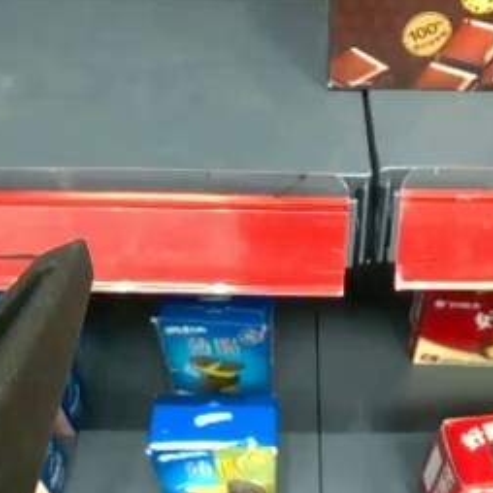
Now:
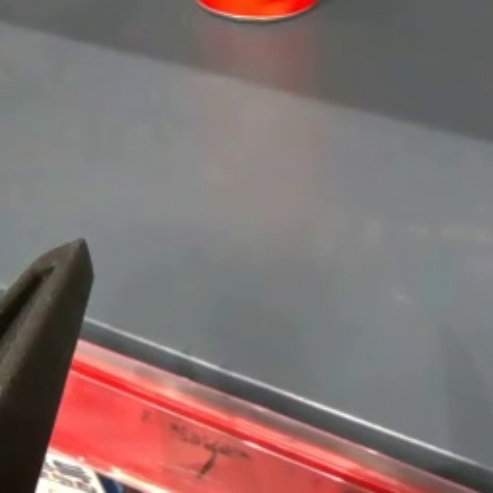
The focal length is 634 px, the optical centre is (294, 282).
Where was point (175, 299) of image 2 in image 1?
out of view
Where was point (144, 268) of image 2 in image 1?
out of view
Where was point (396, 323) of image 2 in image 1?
out of view
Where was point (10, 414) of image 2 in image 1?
on the gripper
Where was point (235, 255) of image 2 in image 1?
out of view
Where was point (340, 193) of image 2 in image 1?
out of view
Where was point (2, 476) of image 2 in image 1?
on the gripper
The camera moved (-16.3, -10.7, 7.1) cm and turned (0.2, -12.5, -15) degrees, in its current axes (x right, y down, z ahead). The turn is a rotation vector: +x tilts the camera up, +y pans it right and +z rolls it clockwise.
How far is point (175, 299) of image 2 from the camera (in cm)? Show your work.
Same point in image 1: out of view, so can't triangulate
Depth by eye ≈ 21.3 cm
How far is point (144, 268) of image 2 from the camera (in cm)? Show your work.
Same point in image 1: out of view, so can't triangulate
Depth by eye ≈ 22.2 cm
